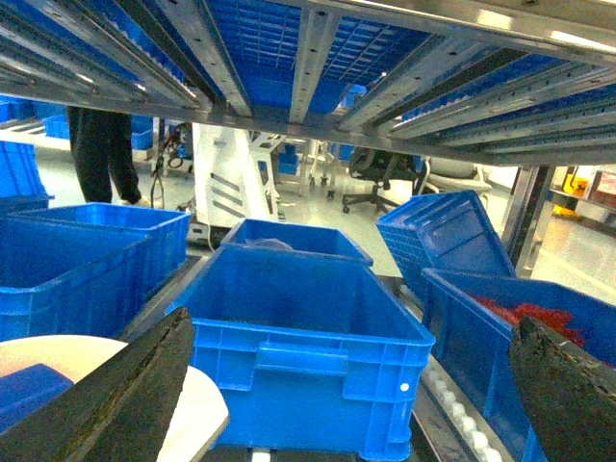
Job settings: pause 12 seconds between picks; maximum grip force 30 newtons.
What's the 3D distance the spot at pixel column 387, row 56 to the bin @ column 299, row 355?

451 mm

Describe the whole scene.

Several open blue plastic containers stand in a row, and the one on the right has something red in it. Grey metal beams or shelving cross the top of the view, and an office chair can be seen in the background. Dark shapes and a pale, curved object are close to the camera along the lower edges.

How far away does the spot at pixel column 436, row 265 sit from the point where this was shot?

960 mm

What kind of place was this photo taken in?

It looks like a storage or workshop area with open plastic containers and metal shelving or framing.

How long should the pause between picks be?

12 seconds

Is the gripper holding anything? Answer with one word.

Unclear

